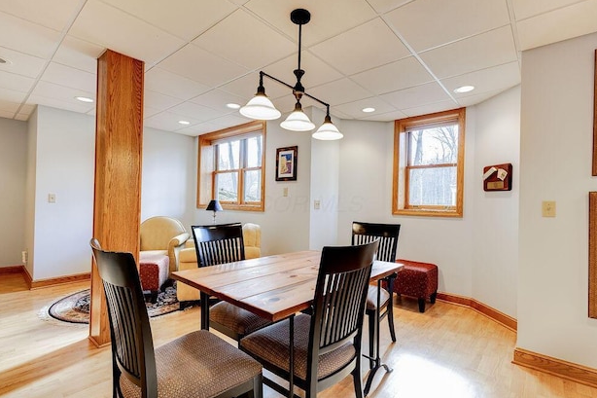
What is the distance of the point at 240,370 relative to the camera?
4.01 ft

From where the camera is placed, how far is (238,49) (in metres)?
2.30

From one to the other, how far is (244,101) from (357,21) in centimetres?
191

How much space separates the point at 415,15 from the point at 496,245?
98.7 inches

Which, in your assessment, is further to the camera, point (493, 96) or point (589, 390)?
point (493, 96)

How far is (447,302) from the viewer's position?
357 cm

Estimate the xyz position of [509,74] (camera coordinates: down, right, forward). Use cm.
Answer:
(-111, 188, 261)

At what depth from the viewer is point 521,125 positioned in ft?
7.42

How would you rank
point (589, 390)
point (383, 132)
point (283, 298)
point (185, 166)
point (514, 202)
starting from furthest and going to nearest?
point (185, 166) → point (383, 132) → point (514, 202) → point (589, 390) → point (283, 298)

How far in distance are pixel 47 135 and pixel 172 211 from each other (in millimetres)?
2050

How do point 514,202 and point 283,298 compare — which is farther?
point 514,202

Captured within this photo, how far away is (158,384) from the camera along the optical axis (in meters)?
1.09

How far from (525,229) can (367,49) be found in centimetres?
184

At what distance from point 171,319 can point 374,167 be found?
3108mm

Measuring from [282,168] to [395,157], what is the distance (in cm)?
156

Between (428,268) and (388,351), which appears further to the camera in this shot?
(428,268)

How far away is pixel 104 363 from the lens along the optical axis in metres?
2.13

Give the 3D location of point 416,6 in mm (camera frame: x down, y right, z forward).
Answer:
(-1149, 707, 1753)

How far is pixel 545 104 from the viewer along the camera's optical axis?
7.07 ft

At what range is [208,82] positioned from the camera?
2.97m

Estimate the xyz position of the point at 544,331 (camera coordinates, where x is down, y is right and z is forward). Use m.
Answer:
(0.97, 1.81, 2.12)

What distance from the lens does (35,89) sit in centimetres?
323

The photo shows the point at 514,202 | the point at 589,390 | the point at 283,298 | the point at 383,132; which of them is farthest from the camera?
the point at 383,132
